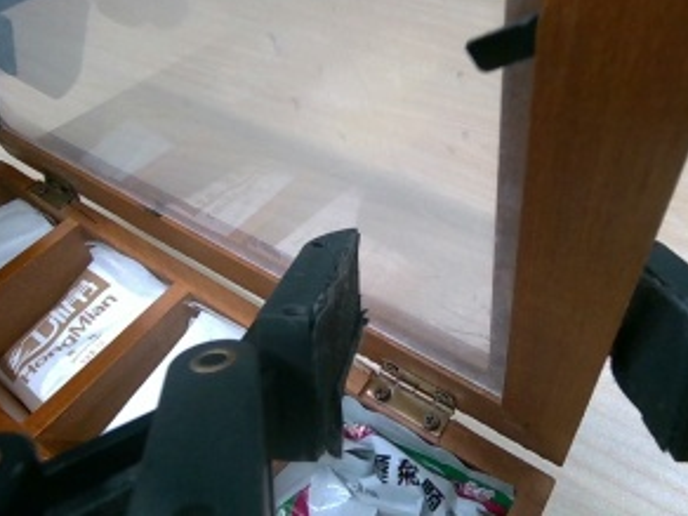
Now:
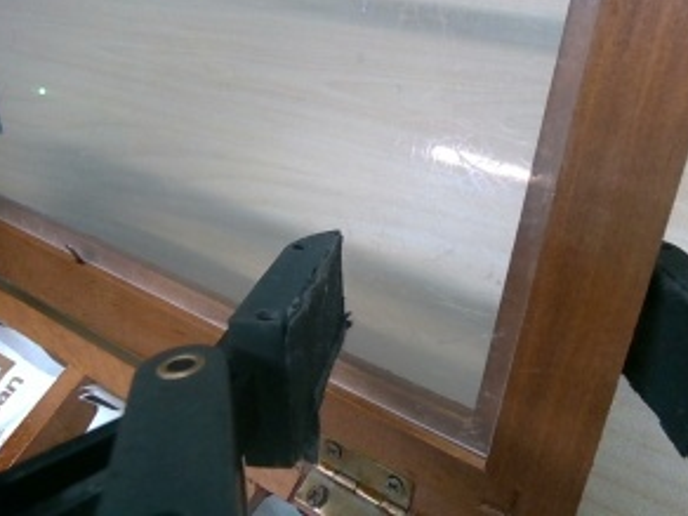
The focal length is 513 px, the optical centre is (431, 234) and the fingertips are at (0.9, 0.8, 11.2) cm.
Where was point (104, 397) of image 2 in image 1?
[206, 309]
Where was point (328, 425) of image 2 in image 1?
[381, 354]
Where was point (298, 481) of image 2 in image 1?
[367, 382]
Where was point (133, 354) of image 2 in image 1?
[222, 283]
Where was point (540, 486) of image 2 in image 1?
[545, 421]
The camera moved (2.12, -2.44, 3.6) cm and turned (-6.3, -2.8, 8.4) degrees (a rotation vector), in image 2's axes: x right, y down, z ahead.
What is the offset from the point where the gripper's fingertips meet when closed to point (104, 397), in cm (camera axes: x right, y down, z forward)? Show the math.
Same point in image 1: (206, 309)
Lens distortion: small
With the camera's turn undone = (206, 309) rotated by (6.3, 2.8, -8.4) degrees = (247, 280)
Disparity in x = 247 - 104 = 143 px
Pixels from centre = 247 - 431 = -184 px
Depth = (focal length * move right - pixels from centre * move ahead) / disparity = (513 * 2.12 - (-184) * 3.6) / 143 = (1087.56 - (-662.4)) / 143 = 1749.96 / 143 = 12.2 cm
Right of the camera = (x - centre x) * depth / focal length = (104 - 431) * 12.2 / 513 = -7.8 cm
Down from the camera = (y - centre y) * depth / focal length = (397 - 234) * 12.2 / 513 = 3.9 cm
From the fingertips = (right, down, depth) - fingertips = (-7.8, 3.9, 12.2) - (0.9, 0.8, 11.2) = (-8.7, 3.1, 1.0) cm
Between the fingers? no
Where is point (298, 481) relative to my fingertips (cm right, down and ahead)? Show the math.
Same point in image 1: (367, 382)
Lens distortion: small
With the camera's turn undone = (367, 382) rotated by (6.3, 2.8, -8.4) degrees = (411, 328)
Disparity in y = 328 - 481 = -153 px
Pixels from centre = 328 - 234 = 94 px
Depth = (focal length * move down - pixels from centre * move ahead) / disparity = (513 * (-2.44) - 94 * 3.6) / (-153) = (-1251.72 - 338.4) / (-153) = -1590.12 / (-153) = 10.4 cm
Right of the camera = (x - centre x) * depth / focal length = (298 - 431) * 10.4 / 513 = -2.7 cm
Down from the camera = (y - centre y) * depth / focal length = (481 - 234) * 10.4 / 513 = 5.0 cm
From the fingertips = (right, down, depth) - fingertips = (-2.7, 5.0, 10.4) - (0.9, 0.8, 11.2) = (-3.6, 4.2, -0.8) cm
Between the fingers? no
